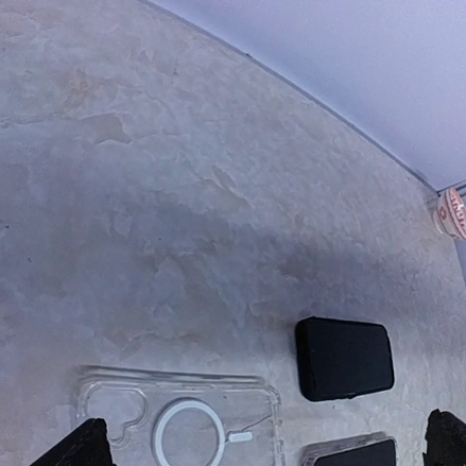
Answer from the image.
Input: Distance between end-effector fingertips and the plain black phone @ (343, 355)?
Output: I estimate 26.5 centimeters.
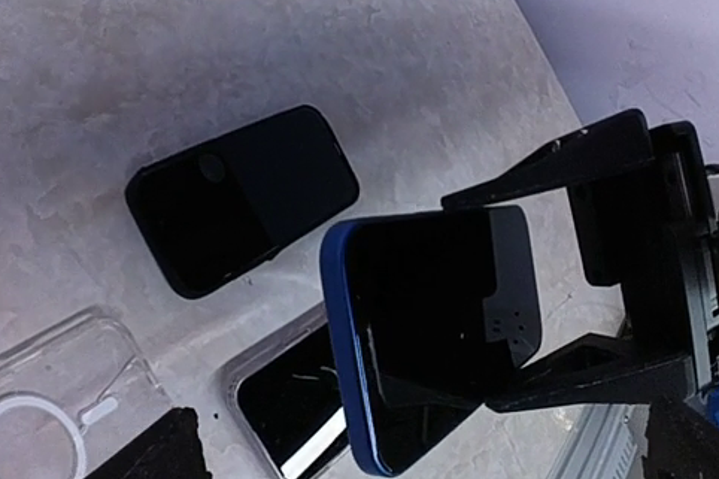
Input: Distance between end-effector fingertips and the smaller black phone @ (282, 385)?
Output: I estimate 20.4 centimeters.
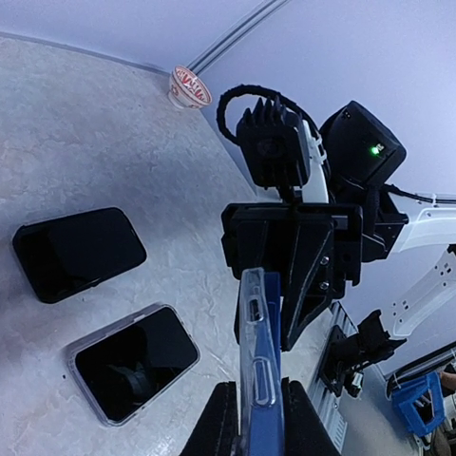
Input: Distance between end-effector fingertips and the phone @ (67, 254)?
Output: I estimate 26.7 centimeters.
